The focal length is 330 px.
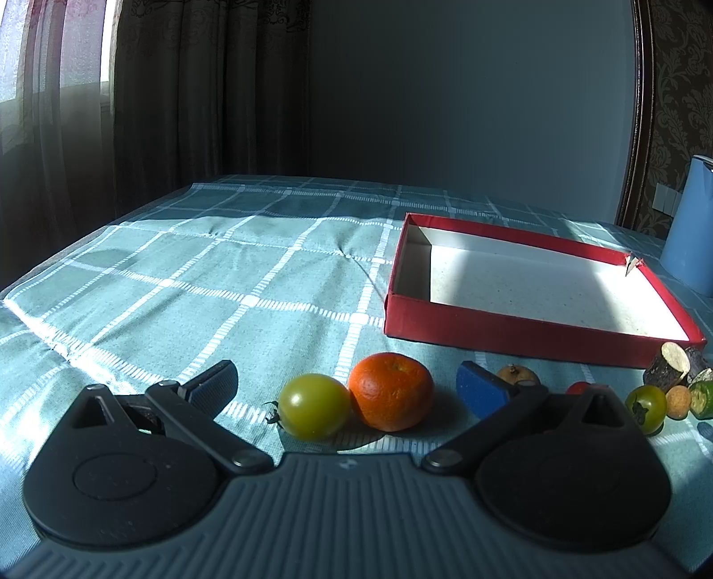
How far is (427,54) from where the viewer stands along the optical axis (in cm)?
96.7

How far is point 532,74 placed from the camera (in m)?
0.838

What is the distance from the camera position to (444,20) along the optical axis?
2.884 ft

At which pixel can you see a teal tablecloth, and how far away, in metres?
(249, 275), 0.294 metres

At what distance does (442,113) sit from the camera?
1.045 metres

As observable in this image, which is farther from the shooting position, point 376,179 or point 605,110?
point 376,179

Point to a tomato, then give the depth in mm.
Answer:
[314,405], 141 mm

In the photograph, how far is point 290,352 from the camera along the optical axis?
0.209m

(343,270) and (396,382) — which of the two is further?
(343,270)

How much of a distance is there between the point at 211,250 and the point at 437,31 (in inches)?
45.03

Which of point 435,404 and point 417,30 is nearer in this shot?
point 435,404

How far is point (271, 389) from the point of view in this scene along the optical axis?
0.179m

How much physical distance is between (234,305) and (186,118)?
76.0 cm

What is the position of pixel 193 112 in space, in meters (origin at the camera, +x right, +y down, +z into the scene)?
(-0.418, -0.461, 0.739)

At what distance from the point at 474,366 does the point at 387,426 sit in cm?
5.3

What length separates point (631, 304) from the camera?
27.3 centimetres

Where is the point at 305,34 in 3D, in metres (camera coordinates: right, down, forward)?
(-0.173, -1.013, 1.069)

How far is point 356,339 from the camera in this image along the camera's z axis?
0.738 feet

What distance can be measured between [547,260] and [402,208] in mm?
233
